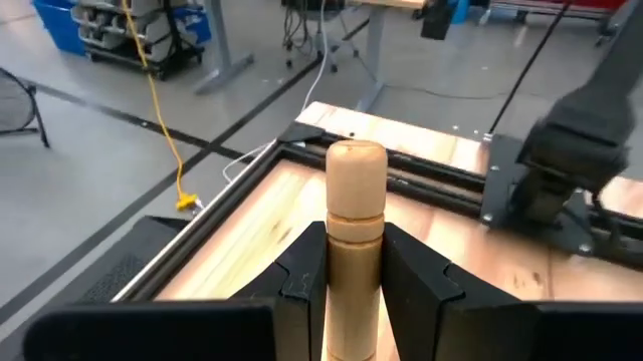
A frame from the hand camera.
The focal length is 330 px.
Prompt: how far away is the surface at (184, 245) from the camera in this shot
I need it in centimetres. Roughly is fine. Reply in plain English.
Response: From the viewpoint of this photo, the surface at (184, 245) is 39 centimetres away.

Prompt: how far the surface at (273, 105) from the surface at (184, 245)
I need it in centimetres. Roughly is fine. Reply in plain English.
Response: The estimated distance from the surface at (184, 245) to the surface at (273, 105) is 201 centimetres.

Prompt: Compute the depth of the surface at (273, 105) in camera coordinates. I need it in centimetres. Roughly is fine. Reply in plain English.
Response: The distance between the lens and the surface at (273, 105) is 229 centimetres.

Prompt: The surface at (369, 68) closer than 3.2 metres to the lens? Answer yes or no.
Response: Yes

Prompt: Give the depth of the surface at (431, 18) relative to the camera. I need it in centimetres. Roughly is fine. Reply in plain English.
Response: From where the picture was taken, the surface at (431, 18) is about 168 centimetres away.

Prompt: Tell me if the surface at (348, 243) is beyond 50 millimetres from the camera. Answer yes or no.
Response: Yes

